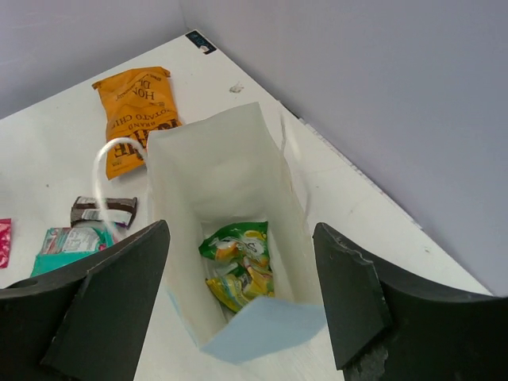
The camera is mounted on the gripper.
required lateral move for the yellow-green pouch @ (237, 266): Left
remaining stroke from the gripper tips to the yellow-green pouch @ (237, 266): 122 mm
